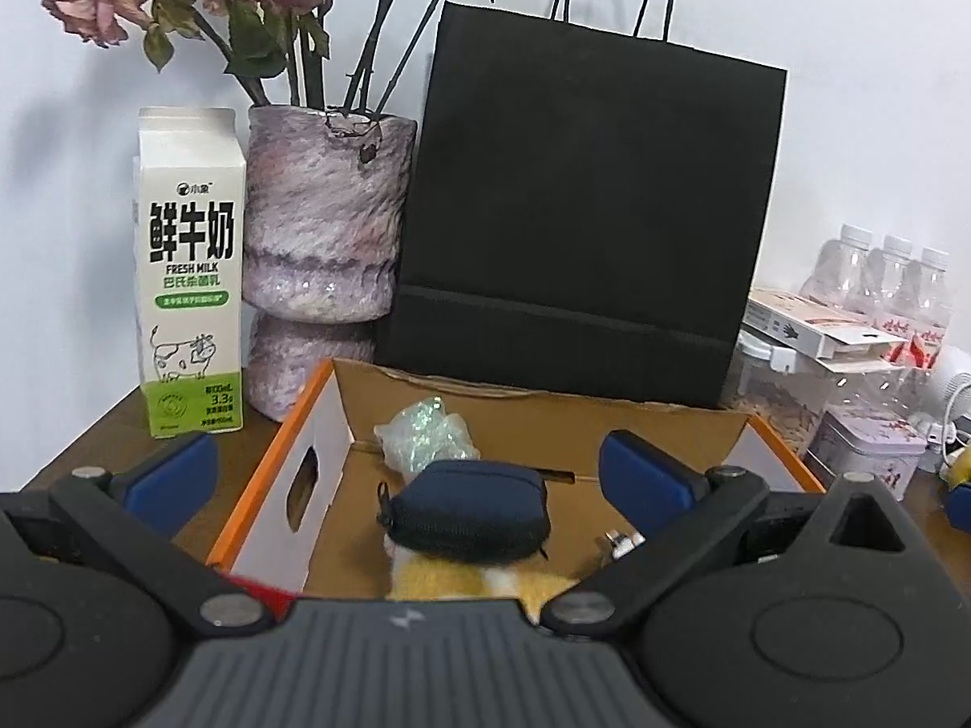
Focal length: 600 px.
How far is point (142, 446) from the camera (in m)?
0.388
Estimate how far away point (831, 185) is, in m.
0.460
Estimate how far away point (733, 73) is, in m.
0.345
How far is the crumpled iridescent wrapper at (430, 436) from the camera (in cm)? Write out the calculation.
Actual size ≈ 5.8 cm
Endpoints: (383, 456), (465, 422)
Size in pixels = sqrt((465 - 383)^2 + (456 - 422)^2) = 89 px
Depth = focal length * actual size / size in pixels = 600 * 5.8 / 89 = 39.1 cm
